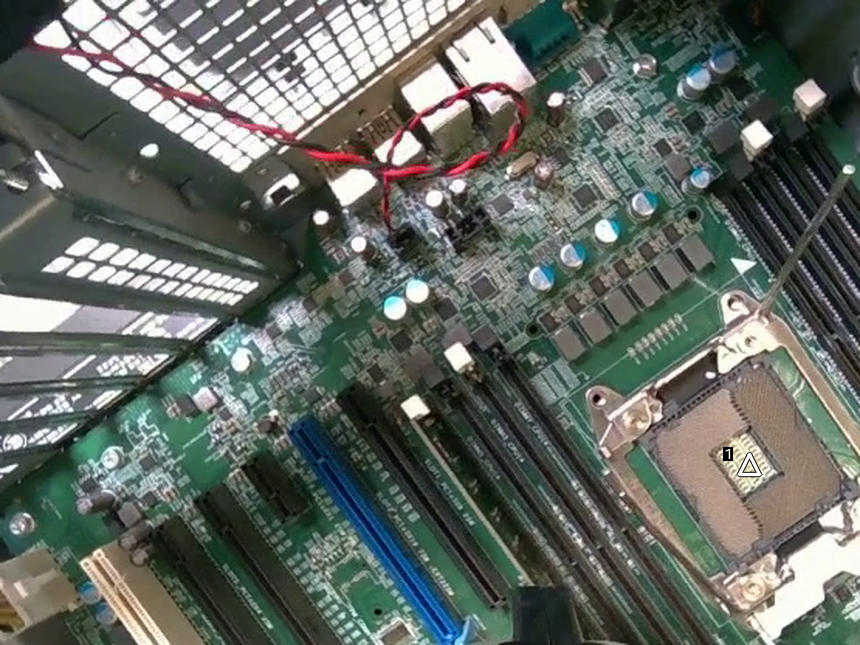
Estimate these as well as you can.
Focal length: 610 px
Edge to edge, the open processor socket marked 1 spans 7.8 cm.
